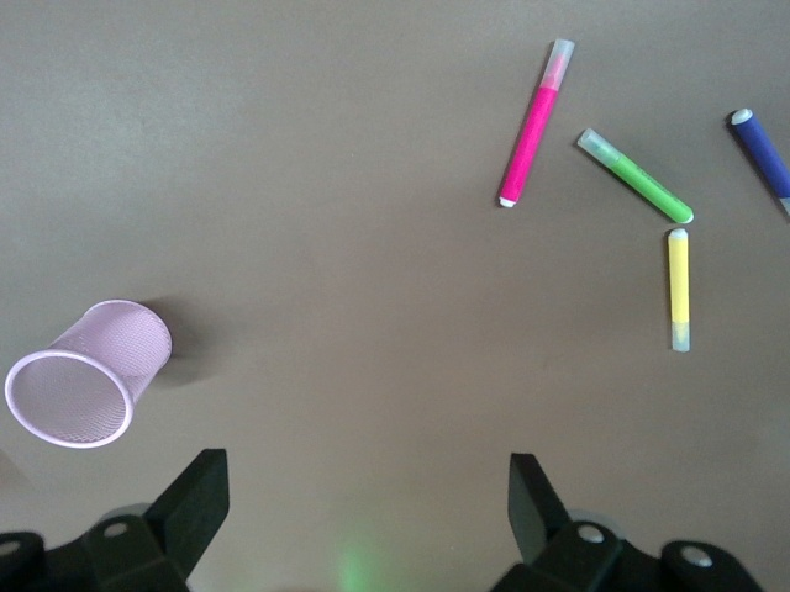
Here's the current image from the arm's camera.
Compared with panning left, does panning the camera right carry more or less chance of the cup blocking the middle of the view?
less
If this photo were printed across a two-page spread, which page would the cup be on, left or right?
left
